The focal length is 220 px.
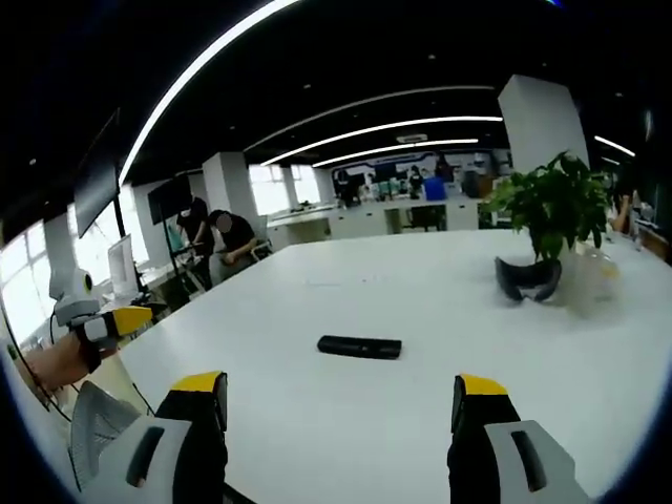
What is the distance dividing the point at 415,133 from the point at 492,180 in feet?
8.67

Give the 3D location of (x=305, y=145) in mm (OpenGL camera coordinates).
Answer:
(-603, 2311, -3714)

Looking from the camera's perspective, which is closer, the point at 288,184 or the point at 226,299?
the point at 226,299

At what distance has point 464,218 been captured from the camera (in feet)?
6.53

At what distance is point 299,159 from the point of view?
4.42m

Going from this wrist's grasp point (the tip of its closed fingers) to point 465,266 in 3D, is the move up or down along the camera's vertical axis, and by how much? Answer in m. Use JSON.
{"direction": "up", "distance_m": 0.060}

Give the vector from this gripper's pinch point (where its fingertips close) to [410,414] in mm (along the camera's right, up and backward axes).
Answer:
(81, -131, -99)

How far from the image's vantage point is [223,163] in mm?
2693

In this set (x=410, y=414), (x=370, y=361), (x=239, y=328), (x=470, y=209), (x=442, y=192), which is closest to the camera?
(x=410, y=414)

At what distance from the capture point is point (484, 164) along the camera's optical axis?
11.325 ft

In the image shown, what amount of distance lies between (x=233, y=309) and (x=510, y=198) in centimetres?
83.4

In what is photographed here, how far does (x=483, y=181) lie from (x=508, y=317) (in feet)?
7.89

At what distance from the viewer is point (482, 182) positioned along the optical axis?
203.0 cm

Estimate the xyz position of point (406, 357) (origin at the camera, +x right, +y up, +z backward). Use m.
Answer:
(0.113, -0.146, -0.328)

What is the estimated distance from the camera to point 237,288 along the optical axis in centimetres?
80.8

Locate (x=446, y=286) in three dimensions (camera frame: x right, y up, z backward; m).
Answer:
(0.277, -0.047, -0.511)

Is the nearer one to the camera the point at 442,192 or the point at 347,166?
the point at 442,192

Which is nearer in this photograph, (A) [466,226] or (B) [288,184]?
(A) [466,226]

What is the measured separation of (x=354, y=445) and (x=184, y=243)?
219.8 centimetres

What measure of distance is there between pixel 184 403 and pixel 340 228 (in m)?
2.53

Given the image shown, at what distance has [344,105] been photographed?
243.0 centimetres

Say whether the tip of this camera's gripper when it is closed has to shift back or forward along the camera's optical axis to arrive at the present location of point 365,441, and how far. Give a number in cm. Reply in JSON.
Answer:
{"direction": "forward", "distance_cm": 7.6}

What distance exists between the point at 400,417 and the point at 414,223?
118.58 inches

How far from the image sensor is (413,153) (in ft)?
13.49

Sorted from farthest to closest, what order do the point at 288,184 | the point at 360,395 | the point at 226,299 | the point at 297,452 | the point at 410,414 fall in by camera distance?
the point at 288,184
the point at 226,299
the point at 360,395
the point at 410,414
the point at 297,452

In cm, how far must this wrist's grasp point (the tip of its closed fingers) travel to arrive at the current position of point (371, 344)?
24.9

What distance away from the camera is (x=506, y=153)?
2.97 meters
